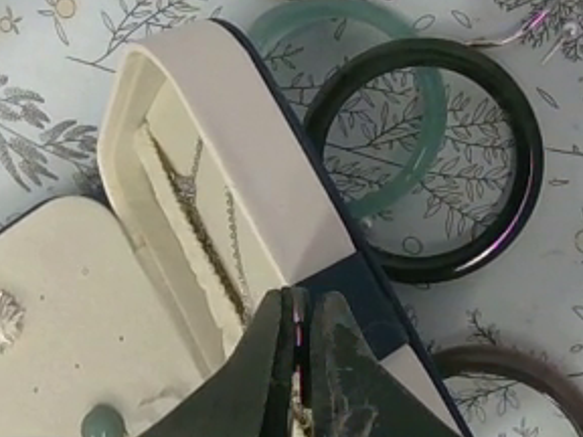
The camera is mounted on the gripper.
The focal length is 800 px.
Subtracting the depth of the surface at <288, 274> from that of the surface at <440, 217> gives 99 mm.
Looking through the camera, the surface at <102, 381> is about 260 mm away.
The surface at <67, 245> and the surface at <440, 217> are 122 mm apart.
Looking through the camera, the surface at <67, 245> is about 262 mm away.
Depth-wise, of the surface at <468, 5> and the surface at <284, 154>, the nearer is the surface at <284, 154>.
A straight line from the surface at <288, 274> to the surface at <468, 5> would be 132 mm long.
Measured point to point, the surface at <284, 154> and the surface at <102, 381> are 128 mm apart.
